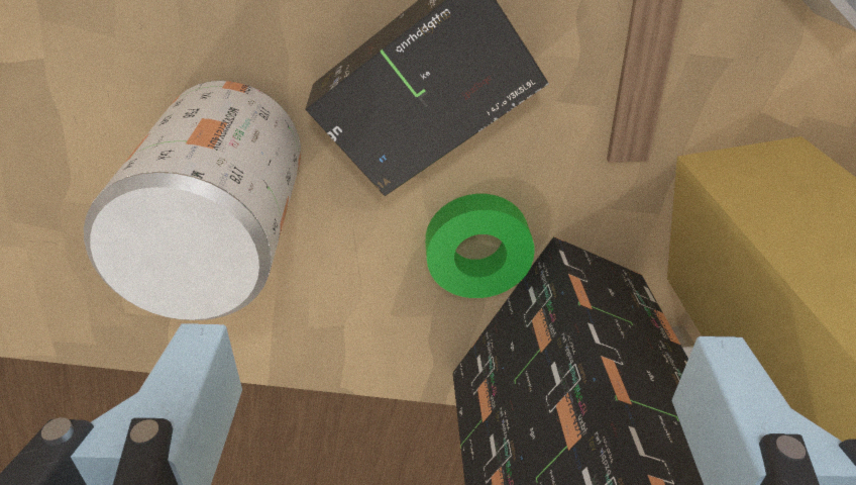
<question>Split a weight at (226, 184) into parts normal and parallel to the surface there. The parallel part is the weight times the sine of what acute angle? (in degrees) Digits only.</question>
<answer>89</answer>
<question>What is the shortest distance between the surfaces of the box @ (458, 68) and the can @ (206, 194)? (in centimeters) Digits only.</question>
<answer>2</answer>
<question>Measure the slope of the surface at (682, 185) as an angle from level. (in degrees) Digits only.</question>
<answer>90</answer>
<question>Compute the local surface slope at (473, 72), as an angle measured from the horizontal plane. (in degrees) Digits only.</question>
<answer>0</answer>
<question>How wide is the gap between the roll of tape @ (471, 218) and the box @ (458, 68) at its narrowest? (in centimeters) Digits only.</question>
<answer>4</answer>
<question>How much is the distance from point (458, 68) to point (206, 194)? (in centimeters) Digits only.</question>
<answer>13</answer>
